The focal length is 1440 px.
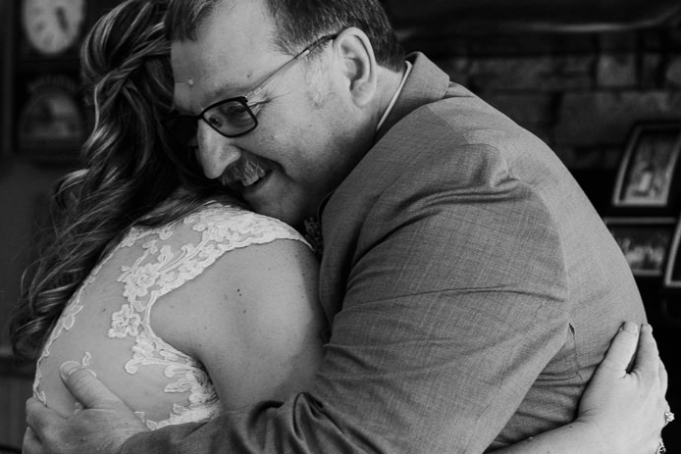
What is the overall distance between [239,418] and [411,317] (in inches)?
7.2

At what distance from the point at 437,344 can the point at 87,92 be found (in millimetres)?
702

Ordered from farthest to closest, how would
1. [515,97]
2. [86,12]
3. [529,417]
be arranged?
[86,12] → [515,97] → [529,417]

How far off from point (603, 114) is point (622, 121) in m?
0.05

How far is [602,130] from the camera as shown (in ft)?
11.0

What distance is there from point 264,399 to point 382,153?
263mm

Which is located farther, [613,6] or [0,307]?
[0,307]

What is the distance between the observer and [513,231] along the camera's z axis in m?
1.27

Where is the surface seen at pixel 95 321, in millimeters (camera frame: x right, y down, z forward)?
(-254, 98, 1485)

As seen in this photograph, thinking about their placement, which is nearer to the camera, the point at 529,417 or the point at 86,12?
the point at 529,417

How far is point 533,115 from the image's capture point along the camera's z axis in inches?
135

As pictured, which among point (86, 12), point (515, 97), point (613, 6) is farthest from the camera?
point (86, 12)

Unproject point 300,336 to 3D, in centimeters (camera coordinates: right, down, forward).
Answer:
(-4, 11, 139)

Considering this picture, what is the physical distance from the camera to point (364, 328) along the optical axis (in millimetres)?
1242

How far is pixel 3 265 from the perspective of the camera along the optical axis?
4.61 metres

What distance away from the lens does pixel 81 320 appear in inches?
59.1

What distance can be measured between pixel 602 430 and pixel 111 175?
0.63 metres

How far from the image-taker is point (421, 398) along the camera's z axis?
3.98ft

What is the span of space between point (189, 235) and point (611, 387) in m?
0.45

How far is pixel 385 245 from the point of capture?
4.20ft

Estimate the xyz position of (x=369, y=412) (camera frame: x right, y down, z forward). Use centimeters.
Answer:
(2, 16, 121)

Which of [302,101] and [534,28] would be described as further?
[534,28]

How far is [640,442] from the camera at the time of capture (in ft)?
4.68
